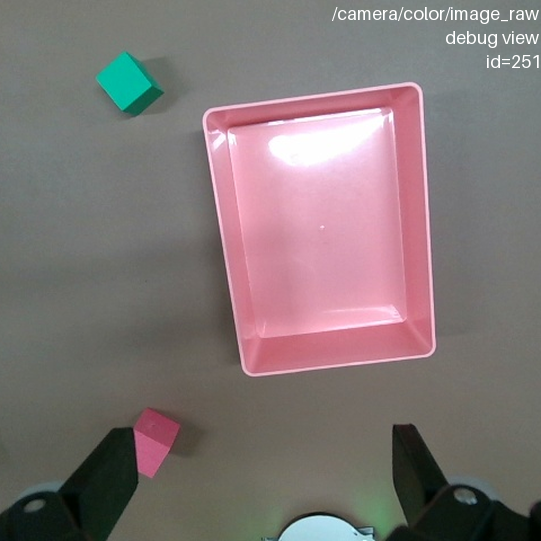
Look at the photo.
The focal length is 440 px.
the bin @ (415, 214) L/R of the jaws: right
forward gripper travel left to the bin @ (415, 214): 37.9 cm
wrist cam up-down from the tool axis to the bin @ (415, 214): 8.7 cm up
